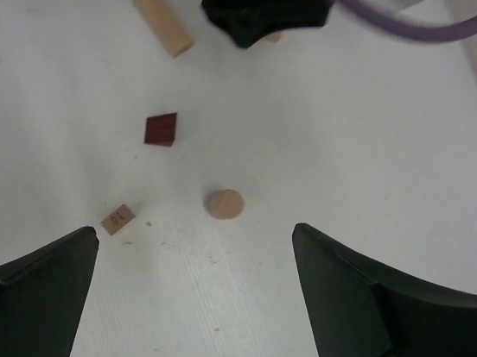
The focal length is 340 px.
<question>To reach the round block near column 224, row 203 in this image, which way should the cube near column 161, row 128 go vertically?</question>
<answer>Down</answer>
<question>Keeping the camera still, which direction would the cube near column 161, row 128 have to move to be centred left-to-right in the image? Answer left or right.</question>
<answer>Right</answer>
<question>As pictured, are the gripper fingers to the left or the right of the round block near column 224, row 203?</question>
<answer>Left</answer>
<question>If the gripper travels 0.4 metres the way it's pointing, do its fingertips pass the point level with the cube near column 161, row 128? Write 1 for yes and 0 for no.</question>
<answer>1</answer>
